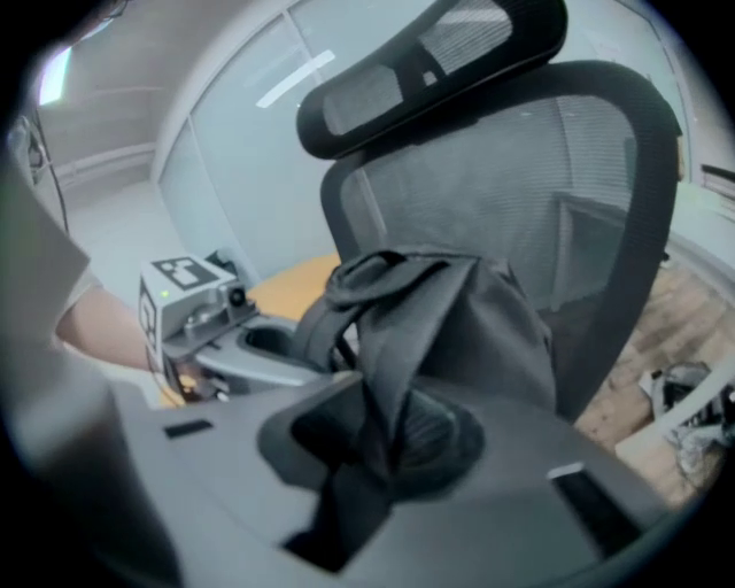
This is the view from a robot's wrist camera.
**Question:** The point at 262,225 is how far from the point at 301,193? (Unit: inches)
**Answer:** 15.2

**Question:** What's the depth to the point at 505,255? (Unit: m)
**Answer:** 0.189

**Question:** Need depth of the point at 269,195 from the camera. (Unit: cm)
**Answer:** 89.1

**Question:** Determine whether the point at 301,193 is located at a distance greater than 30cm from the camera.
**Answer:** yes

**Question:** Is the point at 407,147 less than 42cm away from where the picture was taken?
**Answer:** yes

